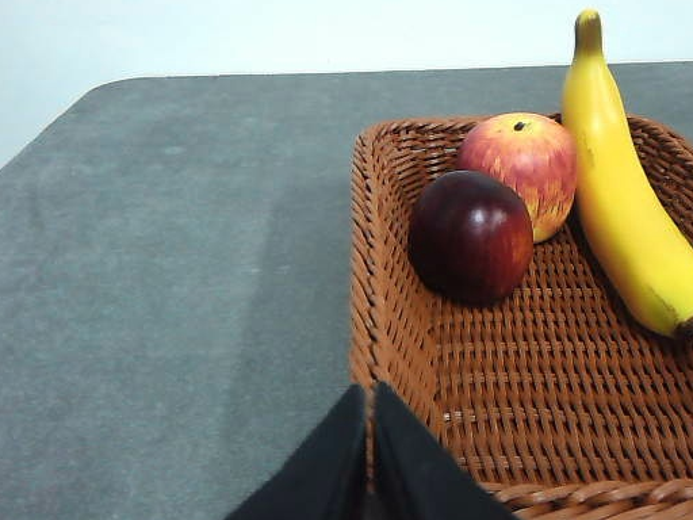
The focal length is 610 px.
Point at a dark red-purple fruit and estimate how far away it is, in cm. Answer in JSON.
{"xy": [470, 229], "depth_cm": 29.3}
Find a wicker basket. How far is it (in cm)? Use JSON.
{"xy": [620, 436], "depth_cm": 25.1}
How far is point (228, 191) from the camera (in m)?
0.458
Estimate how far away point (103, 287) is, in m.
0.359
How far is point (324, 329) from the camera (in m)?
0.322
